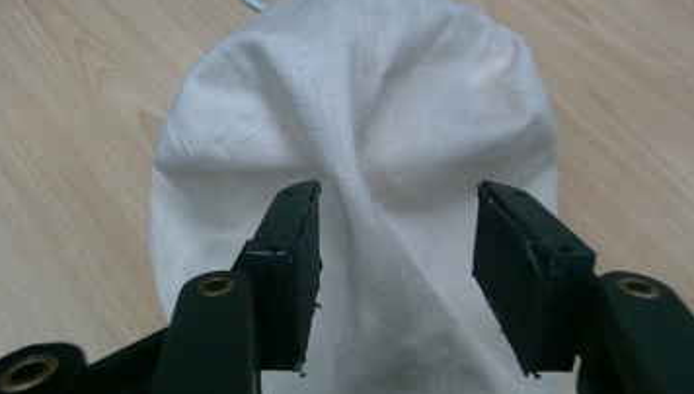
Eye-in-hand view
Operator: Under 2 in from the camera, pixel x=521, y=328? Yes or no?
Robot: no
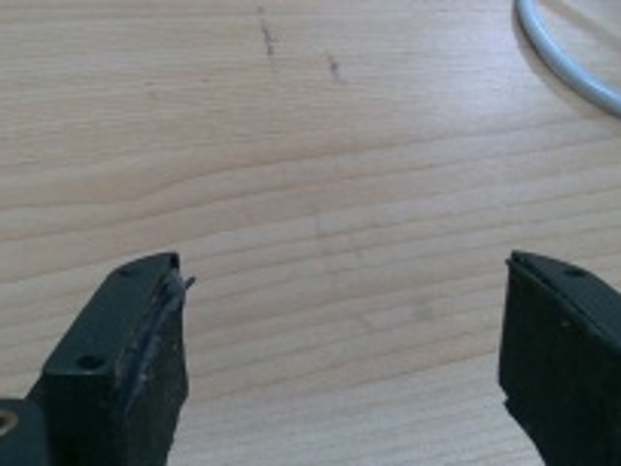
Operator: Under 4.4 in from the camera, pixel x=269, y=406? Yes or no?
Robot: no
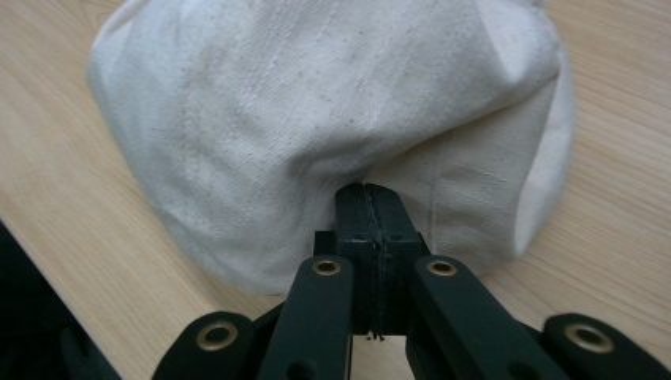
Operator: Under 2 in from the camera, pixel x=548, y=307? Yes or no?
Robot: no
